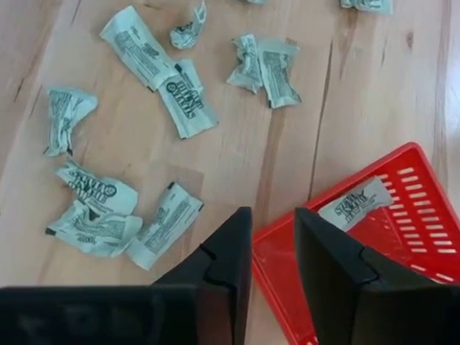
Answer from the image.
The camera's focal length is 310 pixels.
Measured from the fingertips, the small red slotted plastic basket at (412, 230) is 19.9 centimetres away.
